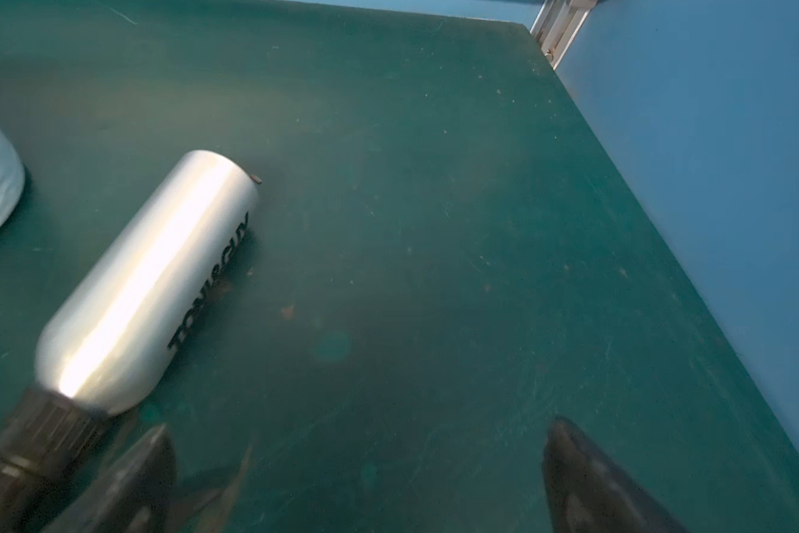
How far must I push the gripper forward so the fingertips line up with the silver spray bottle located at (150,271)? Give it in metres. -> 0.077 metres
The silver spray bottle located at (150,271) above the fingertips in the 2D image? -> yes
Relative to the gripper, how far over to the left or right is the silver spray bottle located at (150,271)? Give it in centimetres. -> 8.0 centimetres left
